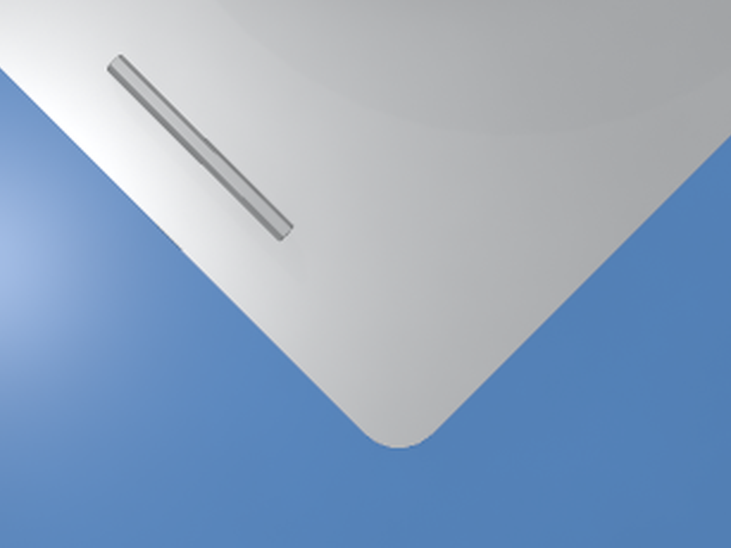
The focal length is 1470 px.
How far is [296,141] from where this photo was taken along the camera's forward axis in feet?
1.49

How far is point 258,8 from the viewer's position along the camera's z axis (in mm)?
455

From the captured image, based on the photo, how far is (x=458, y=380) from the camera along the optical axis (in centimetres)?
45.6

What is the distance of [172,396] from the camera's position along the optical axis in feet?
1.46

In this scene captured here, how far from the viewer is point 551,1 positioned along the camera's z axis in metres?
0.47
